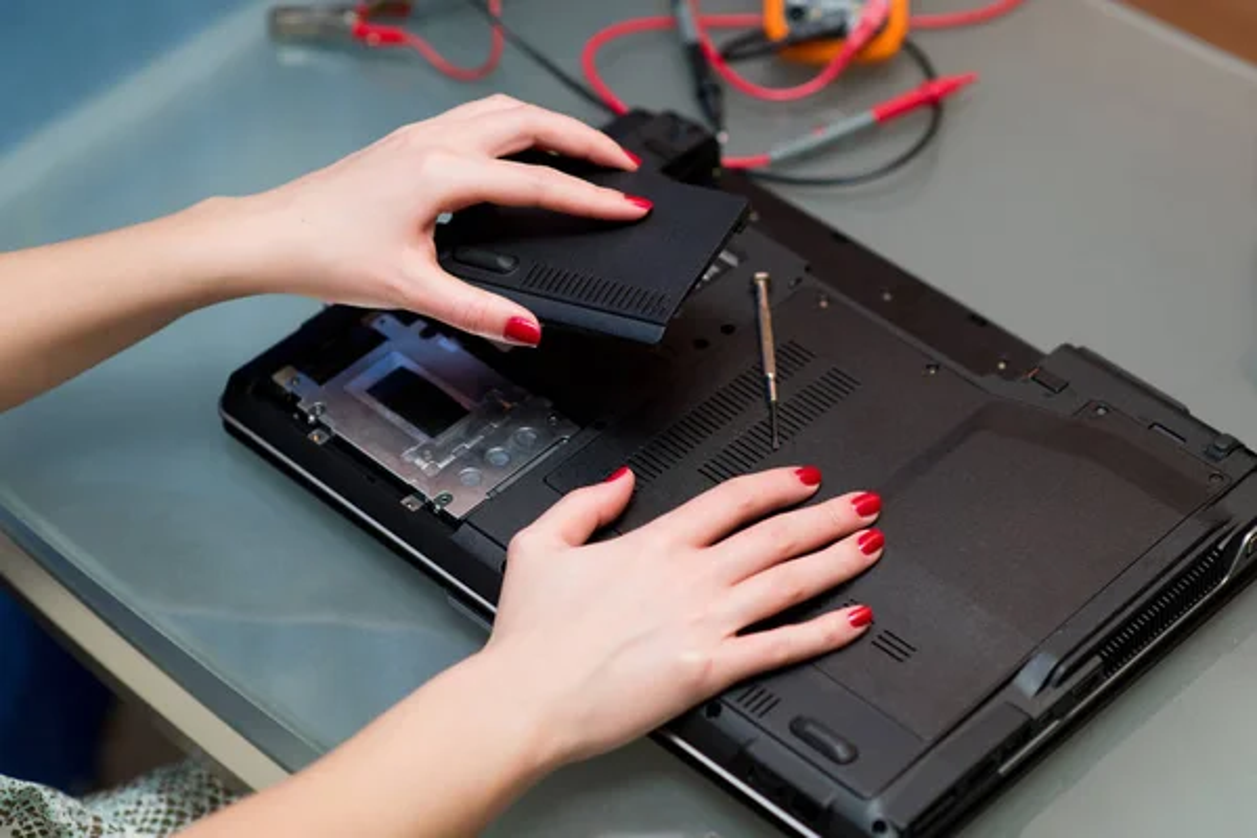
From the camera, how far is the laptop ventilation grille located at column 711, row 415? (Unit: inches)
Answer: 41.7
